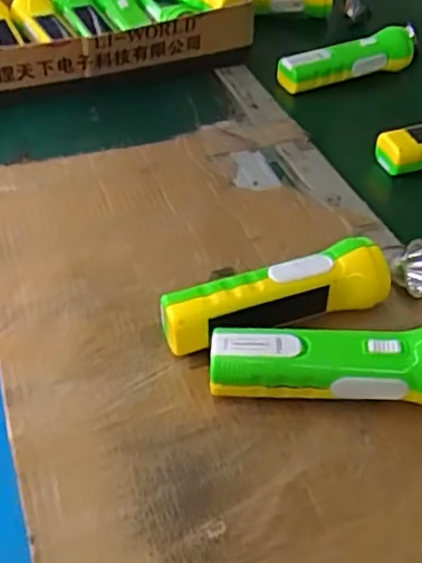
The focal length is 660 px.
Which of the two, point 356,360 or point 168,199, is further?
point 168,199

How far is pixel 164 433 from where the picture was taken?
0.43 m

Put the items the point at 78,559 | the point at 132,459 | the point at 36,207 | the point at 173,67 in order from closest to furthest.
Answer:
1. the point at 78,559
2. the point at 132,459
3. the point at 36,207
4. the point at 173,67

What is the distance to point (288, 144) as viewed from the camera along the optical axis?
66.9 cm

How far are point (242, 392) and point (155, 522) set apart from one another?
0.10 m

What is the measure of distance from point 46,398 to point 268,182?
30.0 centimetres

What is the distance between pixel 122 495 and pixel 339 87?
56.3 cm

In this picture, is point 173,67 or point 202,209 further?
point 173,67

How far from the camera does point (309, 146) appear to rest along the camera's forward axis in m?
0.67

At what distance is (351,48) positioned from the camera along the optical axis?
30.32 inches

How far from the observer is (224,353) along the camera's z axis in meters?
0.43

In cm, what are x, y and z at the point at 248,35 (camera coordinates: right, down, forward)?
(4.3, -28.4, 75.6)

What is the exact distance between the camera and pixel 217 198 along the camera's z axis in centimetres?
60.1

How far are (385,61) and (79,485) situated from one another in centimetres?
61.5

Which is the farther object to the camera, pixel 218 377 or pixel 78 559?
pixel 218 377

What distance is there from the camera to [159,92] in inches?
28.86

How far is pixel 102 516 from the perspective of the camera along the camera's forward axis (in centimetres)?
38.7

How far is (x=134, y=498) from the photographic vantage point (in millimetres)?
394

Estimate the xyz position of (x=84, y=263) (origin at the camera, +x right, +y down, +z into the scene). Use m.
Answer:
(-0.102, -0.015, 0.535)

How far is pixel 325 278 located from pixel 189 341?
106mm

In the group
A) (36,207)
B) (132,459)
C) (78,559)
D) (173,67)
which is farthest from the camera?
(173,67)

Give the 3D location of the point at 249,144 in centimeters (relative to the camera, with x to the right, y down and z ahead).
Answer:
(3.9, -13.8, 66.4)

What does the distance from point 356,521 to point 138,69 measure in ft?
1.73
